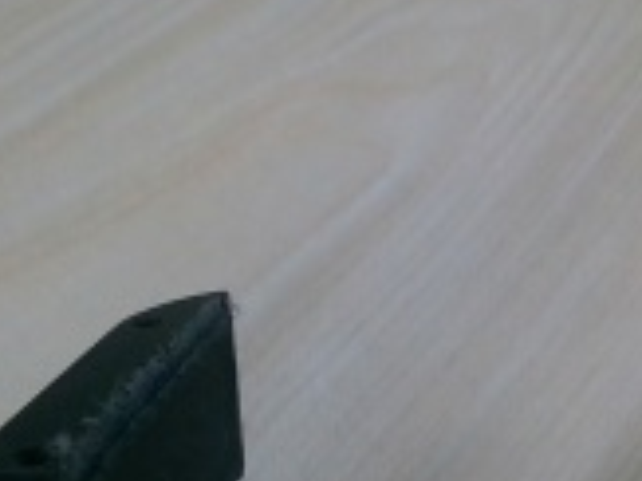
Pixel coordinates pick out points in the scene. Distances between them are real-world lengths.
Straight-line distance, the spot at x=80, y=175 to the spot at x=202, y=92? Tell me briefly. Estimated: 3.0 centimeters.
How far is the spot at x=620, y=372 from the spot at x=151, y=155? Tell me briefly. approx 9.8 centimeters
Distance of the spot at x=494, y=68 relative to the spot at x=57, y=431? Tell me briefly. Somewhere around 13.7 centimeters.
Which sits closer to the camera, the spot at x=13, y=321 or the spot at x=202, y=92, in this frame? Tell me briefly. The spot at x=13, y=321.
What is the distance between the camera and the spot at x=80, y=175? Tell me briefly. Its depth is about 17.3 centimeters.
